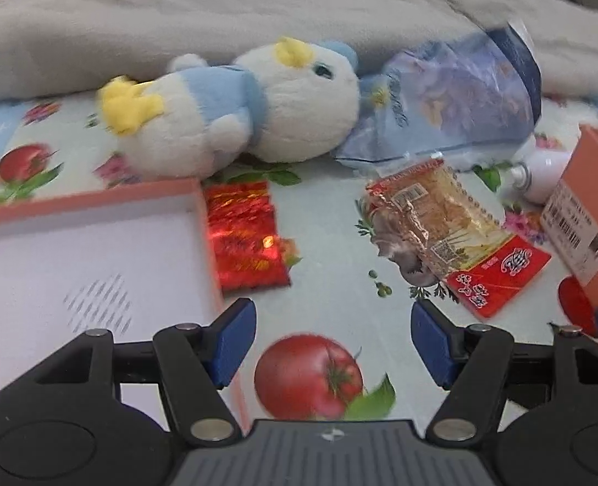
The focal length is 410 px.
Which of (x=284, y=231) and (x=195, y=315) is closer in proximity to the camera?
(x=195, y=315)

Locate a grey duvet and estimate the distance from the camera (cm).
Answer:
[226,10], 48.6 cm

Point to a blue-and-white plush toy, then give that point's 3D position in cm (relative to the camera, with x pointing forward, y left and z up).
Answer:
[248, 109], at (32.9, 4.4, 11.0)

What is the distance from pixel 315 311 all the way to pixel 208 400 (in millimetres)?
220

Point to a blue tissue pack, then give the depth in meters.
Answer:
(451, 103), 0.396 meters

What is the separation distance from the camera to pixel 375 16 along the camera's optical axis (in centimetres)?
50.2

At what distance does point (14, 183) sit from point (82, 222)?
0.12 metres

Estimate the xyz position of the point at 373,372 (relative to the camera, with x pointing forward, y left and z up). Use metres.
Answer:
(0.260, -0.048, -0.086)

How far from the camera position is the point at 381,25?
47.3cm

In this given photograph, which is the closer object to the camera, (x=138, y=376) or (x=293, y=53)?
(x=138, y=376)

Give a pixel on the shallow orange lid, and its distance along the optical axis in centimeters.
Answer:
(61, 219), 30.5 centimeters

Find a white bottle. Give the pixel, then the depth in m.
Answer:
[539, 175], 0.355 m

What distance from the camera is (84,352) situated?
0.287 feet

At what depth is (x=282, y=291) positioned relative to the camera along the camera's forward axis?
299 millimetres

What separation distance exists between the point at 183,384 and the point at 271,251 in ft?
0.77

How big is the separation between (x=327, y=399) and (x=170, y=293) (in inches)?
5.16

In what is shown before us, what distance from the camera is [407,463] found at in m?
0.05

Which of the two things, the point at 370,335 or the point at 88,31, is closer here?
the point at 370,335

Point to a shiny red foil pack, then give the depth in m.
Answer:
(248, 241), 0.309 m

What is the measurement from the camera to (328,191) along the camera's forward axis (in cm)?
37.1

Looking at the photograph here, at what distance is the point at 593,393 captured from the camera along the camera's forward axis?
0.06m

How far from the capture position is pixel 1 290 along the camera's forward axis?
262mm

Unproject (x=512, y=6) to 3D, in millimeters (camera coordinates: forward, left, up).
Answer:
(659, -433, 483)
